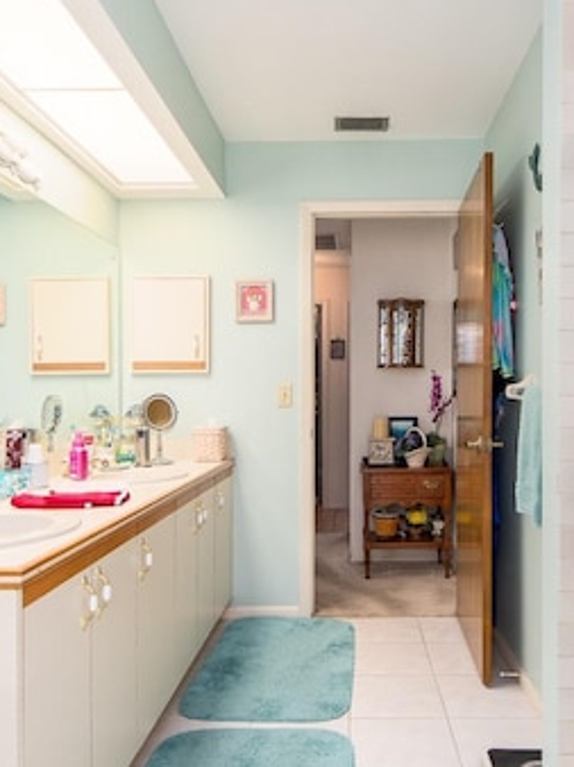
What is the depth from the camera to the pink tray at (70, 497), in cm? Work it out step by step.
Opposite edges: (11, 499), (129, 499)
Physical span parallel to the image plane ≈ 34.0 cm
Span in pixels = 129 - 11 = 118 px
Focal length ≈ 720 px
Depth = focal length * physical span / span in pixels = 720 * 34.0 / 118 = 207.5 cm
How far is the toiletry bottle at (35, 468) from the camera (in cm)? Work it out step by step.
Opposite edges: (34, 441), (35, 489)
Physical span parallel to the image plane ≈ 16.1 cm
Span in pixels = sqrt((35 - 34)^2 + (489 - 441)^2) = 48 px
Depth = focal length * physical span / span in pixels = 720 * 16.1 / 48 = 241.5 cm
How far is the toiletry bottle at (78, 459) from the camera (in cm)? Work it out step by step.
Opposite edges: (80, 430), (78, 481)
Physical span parallel to the image plane ≈ 20.1 cm
Span in pixels = sqrt((80 - 78)^2 + (481 - 430)^2) = 51 px
Depth = focal length * physical span / span in pixels = 720 * 20.1 / 51 = 283.8 cm
